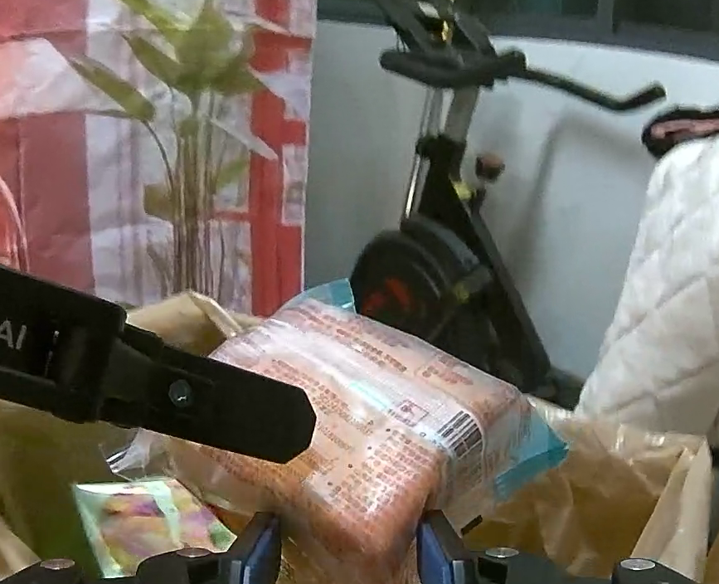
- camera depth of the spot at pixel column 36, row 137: 86 cm
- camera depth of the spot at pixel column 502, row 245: 151 cm
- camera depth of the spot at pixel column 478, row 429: 15 cm
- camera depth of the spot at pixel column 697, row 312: 58 cm
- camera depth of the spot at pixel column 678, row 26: 116 cm
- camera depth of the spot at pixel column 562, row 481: 27 cm
